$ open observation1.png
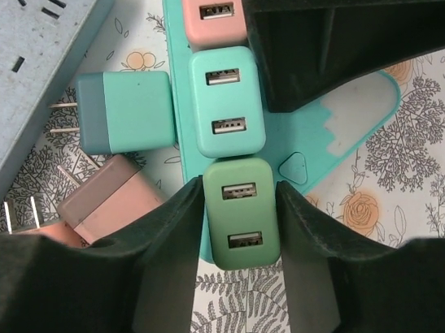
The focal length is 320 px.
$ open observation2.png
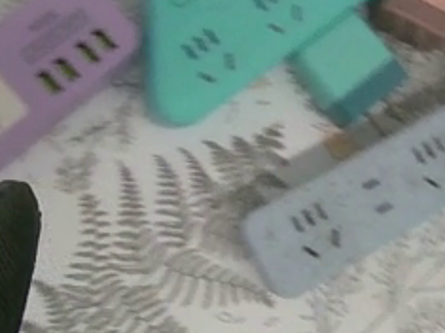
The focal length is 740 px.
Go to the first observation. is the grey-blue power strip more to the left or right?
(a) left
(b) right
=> a
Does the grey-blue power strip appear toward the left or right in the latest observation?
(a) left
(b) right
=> b
